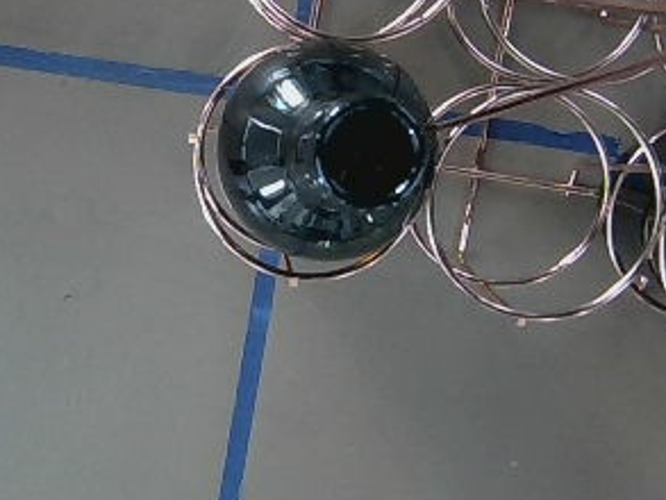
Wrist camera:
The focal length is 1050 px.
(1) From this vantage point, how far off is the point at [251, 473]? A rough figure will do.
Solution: The depth is 21 inches.
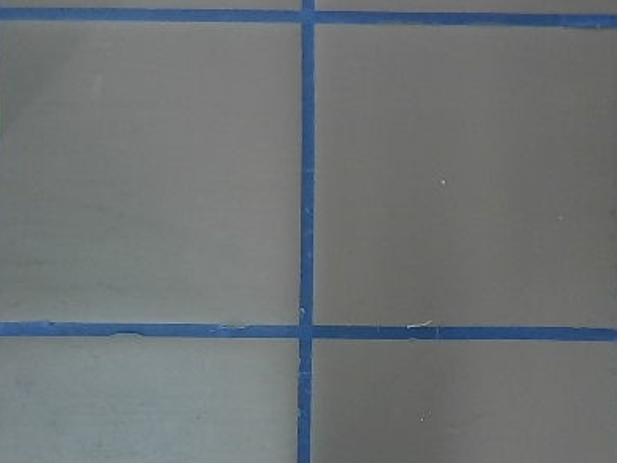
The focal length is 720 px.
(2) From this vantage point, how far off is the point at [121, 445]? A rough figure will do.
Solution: The depth is 21 inches.
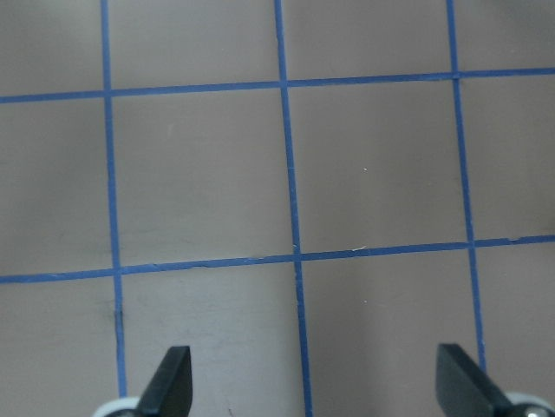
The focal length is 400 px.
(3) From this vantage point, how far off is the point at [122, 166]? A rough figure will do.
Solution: The depth is 21 inches.
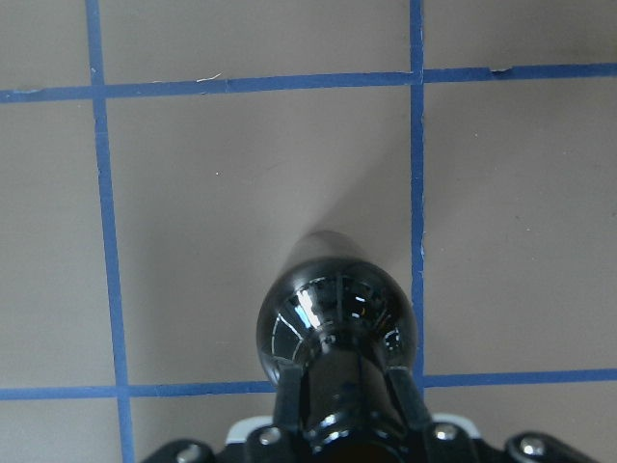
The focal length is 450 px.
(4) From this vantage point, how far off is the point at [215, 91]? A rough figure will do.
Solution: The depth is 13 inches.
